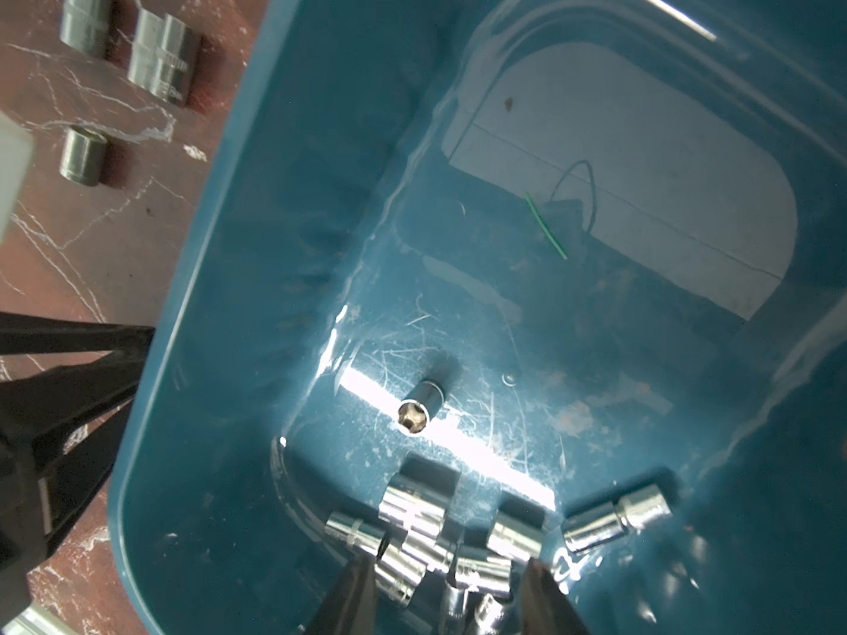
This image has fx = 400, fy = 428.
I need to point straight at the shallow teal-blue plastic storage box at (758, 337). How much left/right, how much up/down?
In its own frame, the gripper should go toward the shallow teal-blue plastic storage box by 9.6 centimetres right and 3.6 centimetres up.
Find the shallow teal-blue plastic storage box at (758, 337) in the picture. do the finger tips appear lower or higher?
The finger tips are lower in the picture.
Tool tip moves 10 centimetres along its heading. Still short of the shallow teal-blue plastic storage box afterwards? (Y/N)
N
